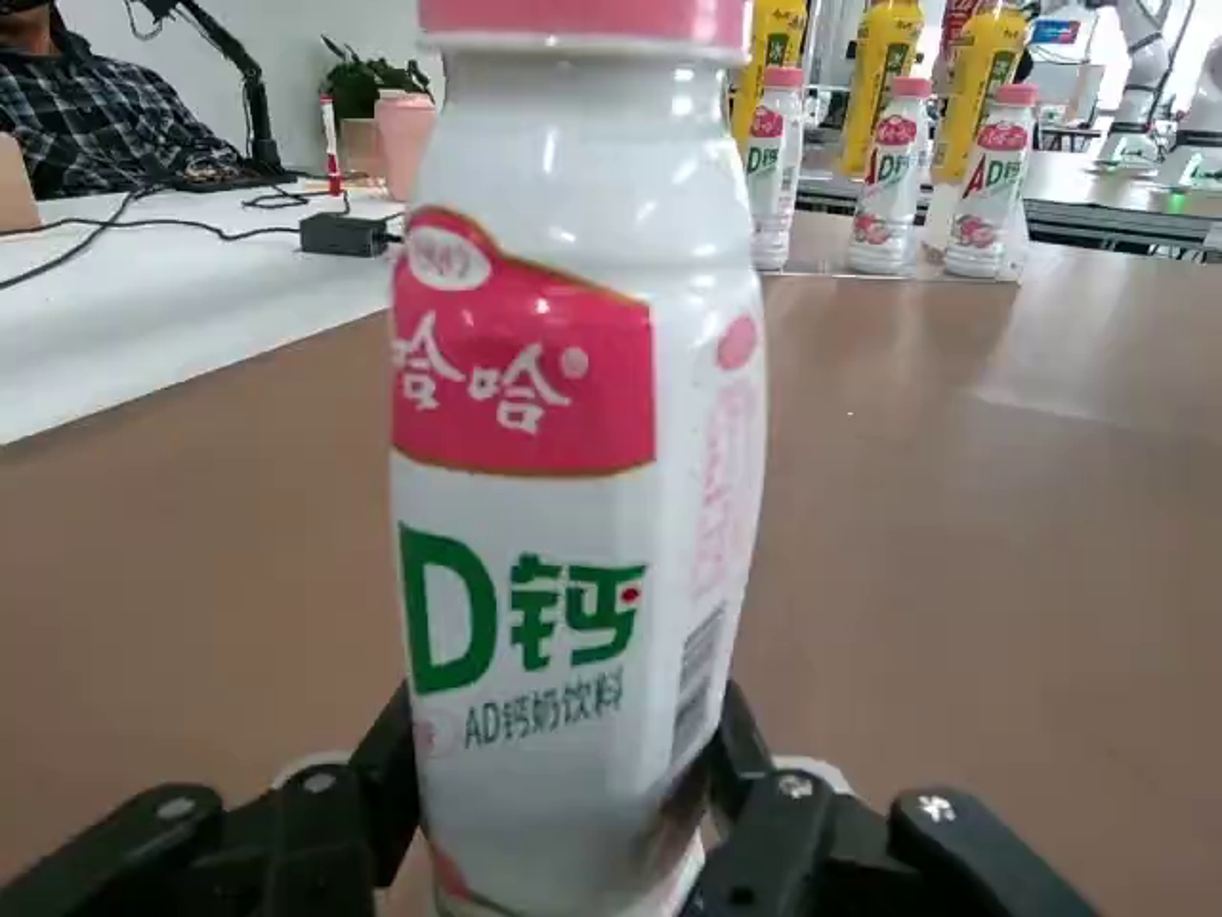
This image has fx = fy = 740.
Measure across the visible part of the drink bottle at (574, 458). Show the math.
Physical size: about 5.1 cm
Endpoints: (390, 458), (764, 458)
Size in pixels = 764 - 390 = 374 px
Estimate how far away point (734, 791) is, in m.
0.12
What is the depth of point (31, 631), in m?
0.25
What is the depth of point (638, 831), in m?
0.12
